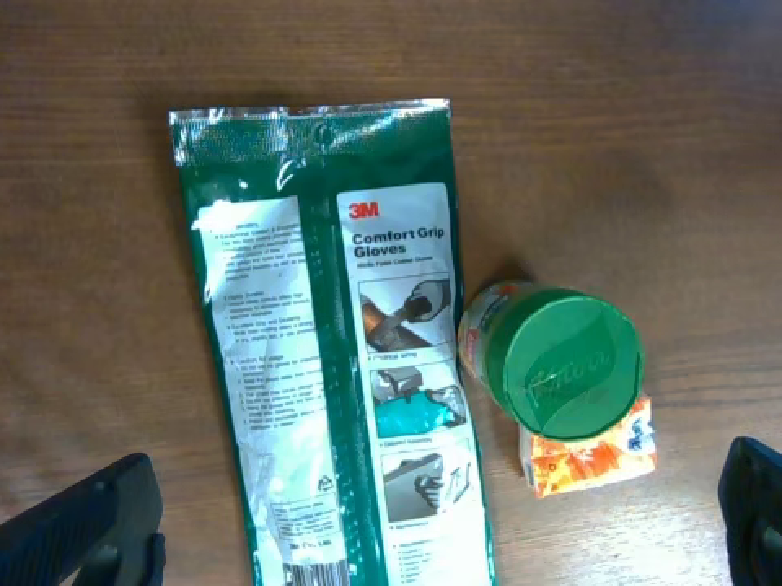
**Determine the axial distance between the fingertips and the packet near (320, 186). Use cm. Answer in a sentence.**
The forward distance from the fingertips along the approach axis to the packet near (320, 186) is 20cm.

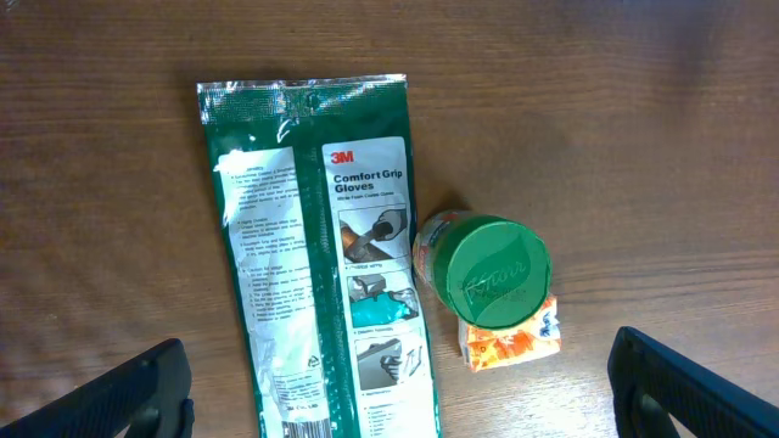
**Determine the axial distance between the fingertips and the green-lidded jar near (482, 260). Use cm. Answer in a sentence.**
The forward distance from the fingertips along the approach axis to the green-lidded jar near (482, 260) is 12cm.

